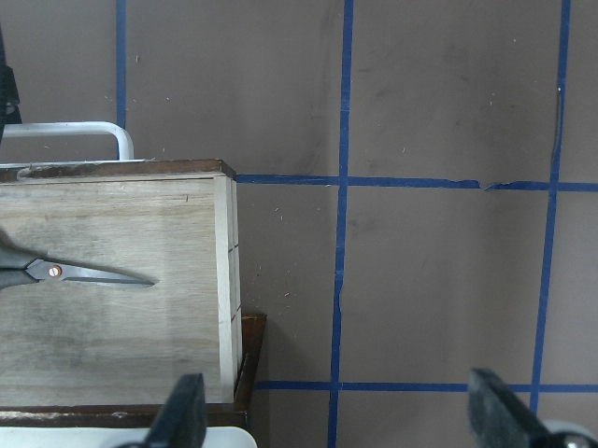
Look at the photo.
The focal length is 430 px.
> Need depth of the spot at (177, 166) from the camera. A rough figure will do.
~30 cm.
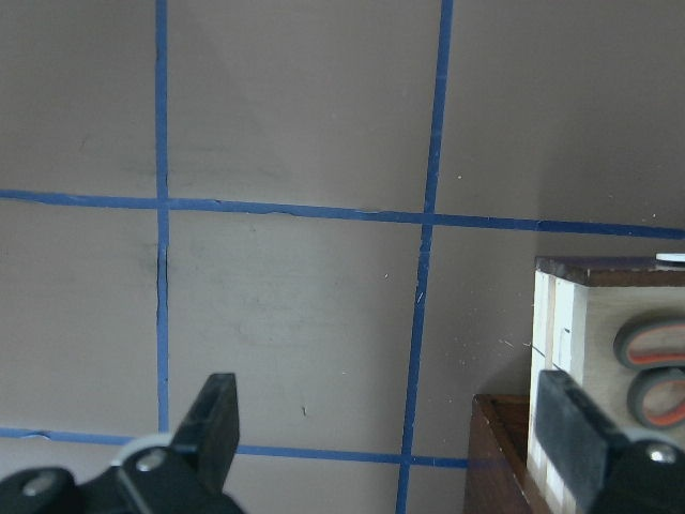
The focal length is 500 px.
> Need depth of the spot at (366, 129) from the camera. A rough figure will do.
~43 cm.
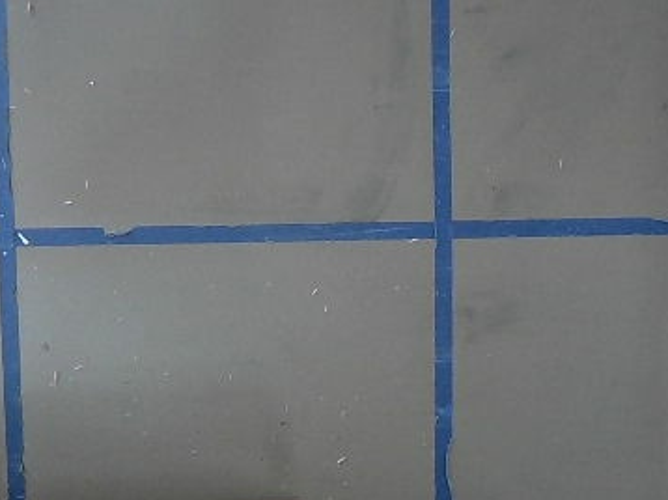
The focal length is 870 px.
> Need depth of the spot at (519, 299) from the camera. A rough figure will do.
~49 cm.
